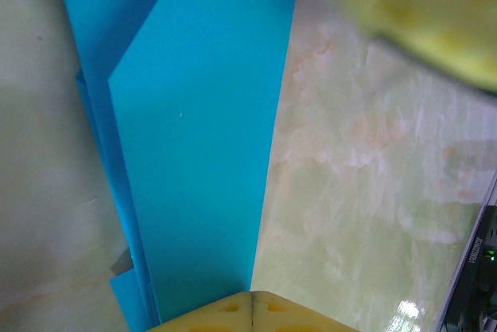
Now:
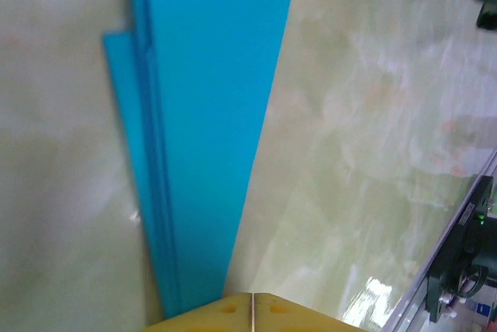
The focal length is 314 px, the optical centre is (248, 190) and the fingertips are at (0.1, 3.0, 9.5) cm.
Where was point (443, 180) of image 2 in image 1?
[449, 207]
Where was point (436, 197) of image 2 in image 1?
[444, 228]
